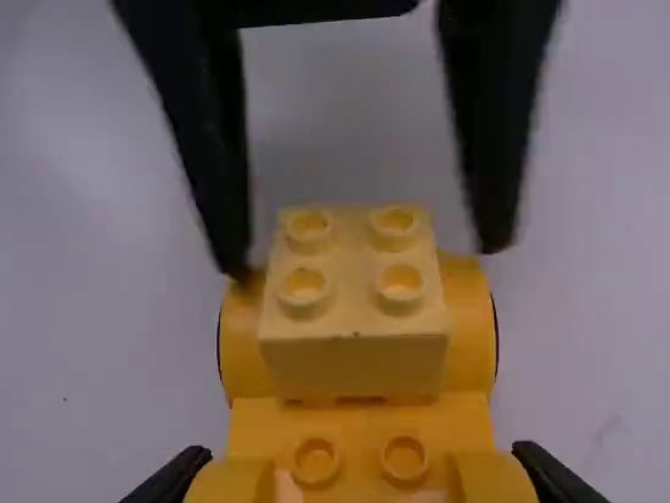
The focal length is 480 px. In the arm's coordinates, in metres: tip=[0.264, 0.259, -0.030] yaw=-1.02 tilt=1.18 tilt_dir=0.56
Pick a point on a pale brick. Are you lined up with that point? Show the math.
Pale brick: pixel (355, 353)
Where the gripper would land if lowered straight down: (366, 472)
Error right in the image ≈ -0.001 m
Error up in the image ≈ 0.010 m
Image right, in the arm's axes = (cos(yaw), sin(yaw)) = (cos(-1.02), sin(-1.02)) = (0.523, -0.852)
Image up, in the arm's axes = (-sin(yaw), cos(yaw)) = (0.852, 0.523)
Move = error right × image right + error up × image up = -0.001 × (0.523, -0.852) + 0.010 × (0.852, 0.523) = (0.008, 0.006) m
New position = tip + move = (0.264, 0.259) + (0.008, 0.006) = (0.272, 0.265) m
Distance to move = √(0.008² + 0.006²) = 0.010 m
Lined up (within 0.02 m)? 0.010 < 0.02, so yes
